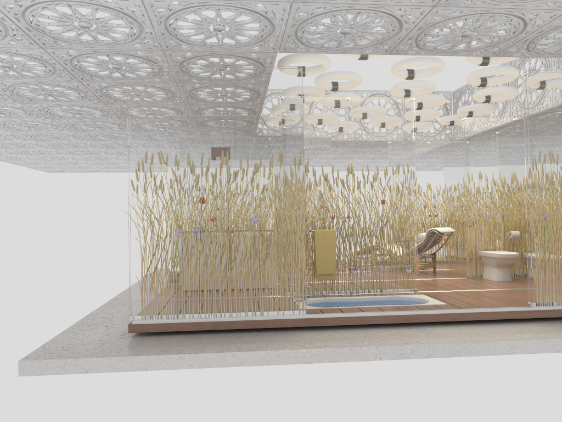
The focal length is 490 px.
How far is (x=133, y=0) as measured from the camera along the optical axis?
12.9 ft

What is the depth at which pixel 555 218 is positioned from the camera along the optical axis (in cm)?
537

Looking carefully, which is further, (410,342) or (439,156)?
(439,156)

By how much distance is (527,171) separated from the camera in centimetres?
542

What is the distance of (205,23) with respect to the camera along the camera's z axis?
441cm

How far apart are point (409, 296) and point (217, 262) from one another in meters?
2.62

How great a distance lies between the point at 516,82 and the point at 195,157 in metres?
7.05

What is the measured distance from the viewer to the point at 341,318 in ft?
16.8

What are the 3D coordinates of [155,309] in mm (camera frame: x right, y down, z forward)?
(-1271, 998, 4933)

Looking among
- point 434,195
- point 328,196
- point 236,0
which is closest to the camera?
point 236,0

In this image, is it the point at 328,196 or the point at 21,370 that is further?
the point at 328,196

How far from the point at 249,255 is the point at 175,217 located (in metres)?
0.85

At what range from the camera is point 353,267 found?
20.2 feet

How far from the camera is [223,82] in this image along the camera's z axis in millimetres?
5031

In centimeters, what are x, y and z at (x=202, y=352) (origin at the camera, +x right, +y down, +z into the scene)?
(-70, 126, 434)

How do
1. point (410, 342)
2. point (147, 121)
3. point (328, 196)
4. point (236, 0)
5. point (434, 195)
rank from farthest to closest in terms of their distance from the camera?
point (434, 195) > point (328, 196) > point (147, 121) > point (410, 342) > point (236, 0)

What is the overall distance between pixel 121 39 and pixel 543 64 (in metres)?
7.14

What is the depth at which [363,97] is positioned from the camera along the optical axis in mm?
6457

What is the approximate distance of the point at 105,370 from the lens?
422 centimetres

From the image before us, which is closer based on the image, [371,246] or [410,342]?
[410,342]

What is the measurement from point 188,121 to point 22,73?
2.46 m

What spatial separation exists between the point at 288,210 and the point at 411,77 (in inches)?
127

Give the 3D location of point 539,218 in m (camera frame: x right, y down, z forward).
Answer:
(2.84, 0.08, 5.35)
